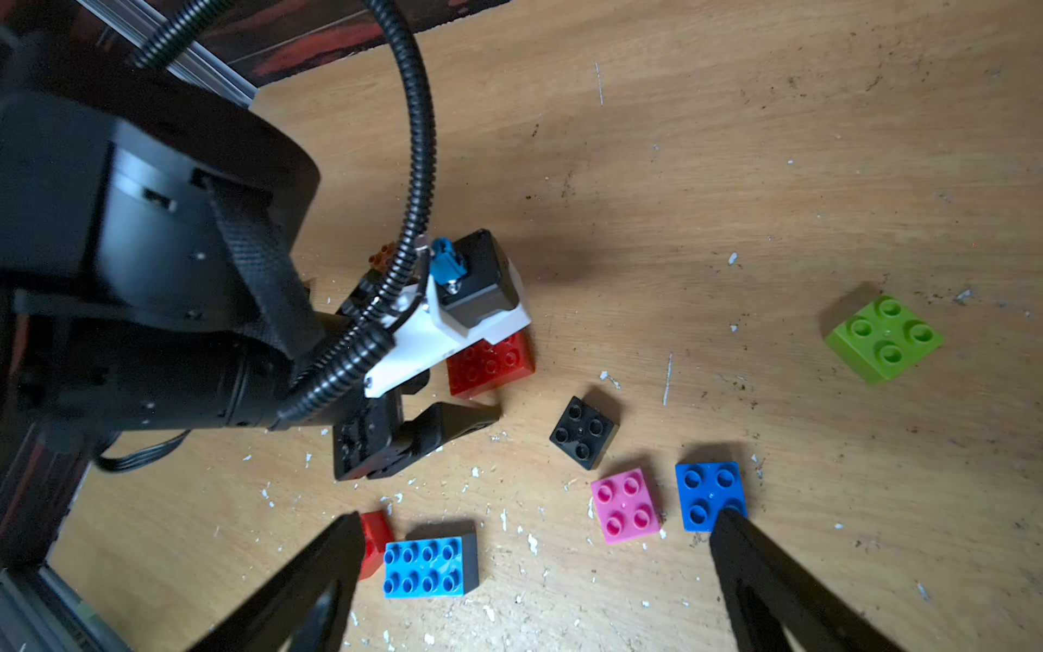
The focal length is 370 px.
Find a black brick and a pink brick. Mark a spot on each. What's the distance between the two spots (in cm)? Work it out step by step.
Black brick: pixel (584, 431), depth ~ 22.9 cm
Pink brick: pixel (626, 505), depth ~ 20.8 cm
Difference across the image ~ 3.9 cm
Depth difference = 22.9 - 20.8 = 2.1 cm
Total distance = sqrt(difference across the image**2 + depth difference**2) = sqrt(3.9**2 + 2.1**2) = 4.4 cm
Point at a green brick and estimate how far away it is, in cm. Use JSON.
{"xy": [884, 339], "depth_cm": 18.4}
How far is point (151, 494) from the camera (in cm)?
41.7
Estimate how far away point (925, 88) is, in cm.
22.9
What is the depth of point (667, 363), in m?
0.240
